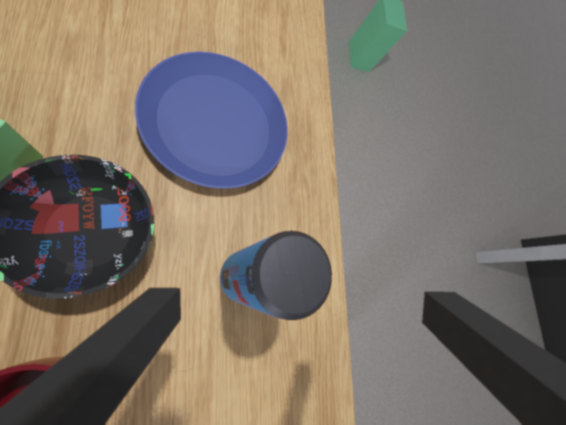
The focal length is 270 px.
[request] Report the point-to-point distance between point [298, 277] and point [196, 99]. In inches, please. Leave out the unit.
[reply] 10
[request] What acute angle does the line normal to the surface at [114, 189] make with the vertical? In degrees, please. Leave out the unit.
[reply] 52
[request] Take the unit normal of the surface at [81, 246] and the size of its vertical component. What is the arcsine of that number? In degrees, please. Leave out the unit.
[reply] 90
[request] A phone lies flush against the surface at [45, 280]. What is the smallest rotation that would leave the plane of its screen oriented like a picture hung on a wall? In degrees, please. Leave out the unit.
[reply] 27
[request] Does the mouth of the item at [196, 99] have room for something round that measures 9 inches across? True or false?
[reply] false
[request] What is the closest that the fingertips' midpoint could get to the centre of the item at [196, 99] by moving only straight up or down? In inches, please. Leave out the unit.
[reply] 7
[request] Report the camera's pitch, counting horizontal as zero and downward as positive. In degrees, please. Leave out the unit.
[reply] 65
